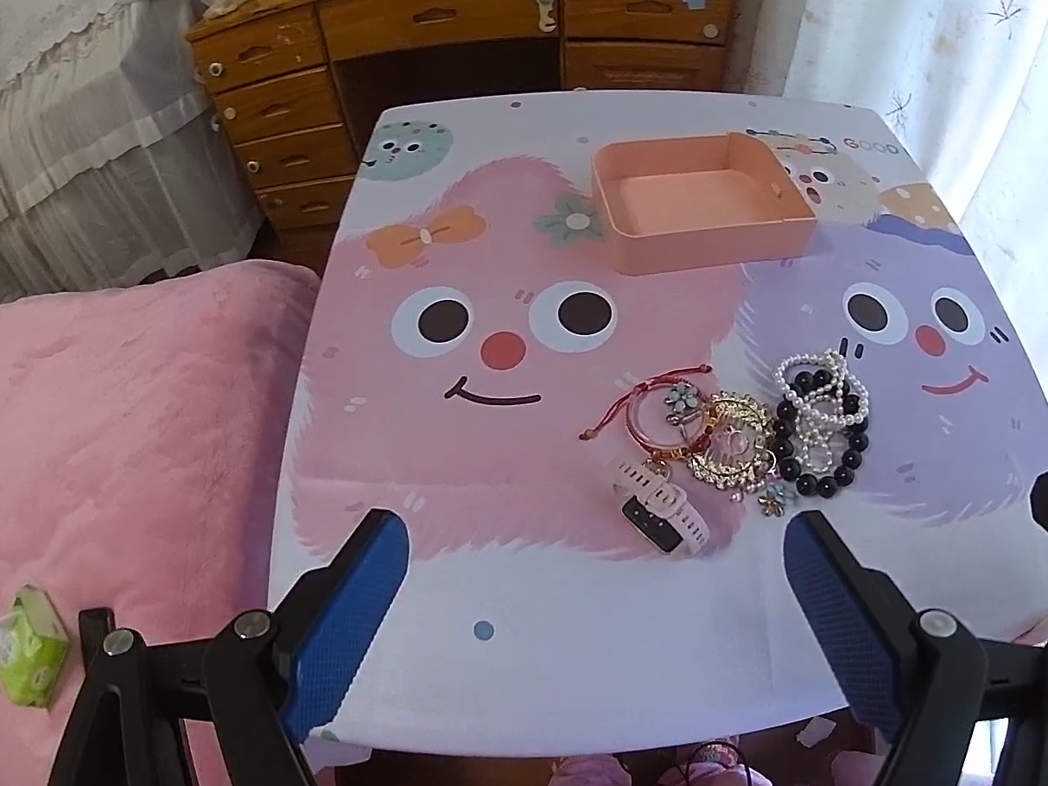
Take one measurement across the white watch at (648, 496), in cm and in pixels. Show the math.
Real size ≈ 7.3 cm
Endpoints: (618, 465), (700, 551)
Size in the image = √((700 − 618)² + (551 − 465)²) = 119 px
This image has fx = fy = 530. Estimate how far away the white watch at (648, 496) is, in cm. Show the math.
Distance from the camera = focal length × real size / size in the image = 530 × 7.3 / 119 = 32.5 cm
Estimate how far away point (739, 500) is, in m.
0.36
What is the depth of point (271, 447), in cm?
56.1
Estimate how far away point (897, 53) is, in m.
0.58
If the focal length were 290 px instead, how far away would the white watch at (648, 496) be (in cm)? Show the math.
Distance from the camera = focal length × real size / size in the image = 290 × 7.3 / 119 = 17.8 cm
